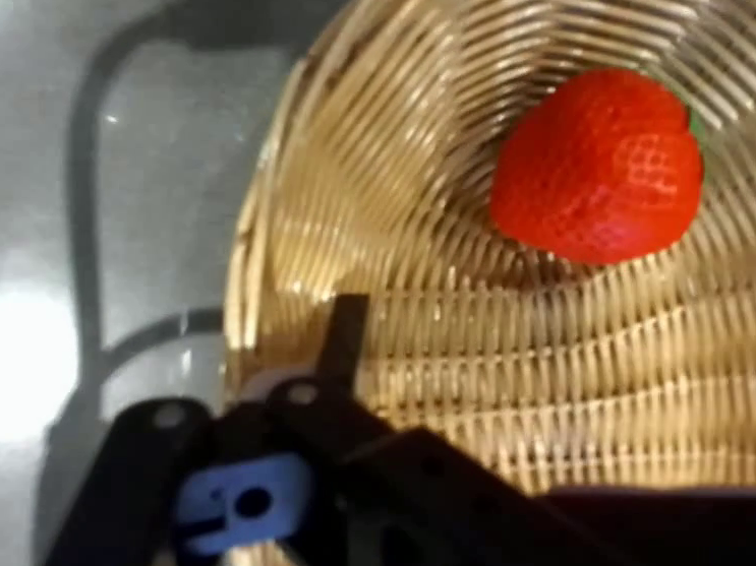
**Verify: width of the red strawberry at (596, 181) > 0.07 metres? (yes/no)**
No

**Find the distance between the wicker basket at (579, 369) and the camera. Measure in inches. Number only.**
8.0

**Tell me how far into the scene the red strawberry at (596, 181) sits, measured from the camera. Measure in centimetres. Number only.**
15.9

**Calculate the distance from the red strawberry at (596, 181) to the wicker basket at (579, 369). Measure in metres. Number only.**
0.066

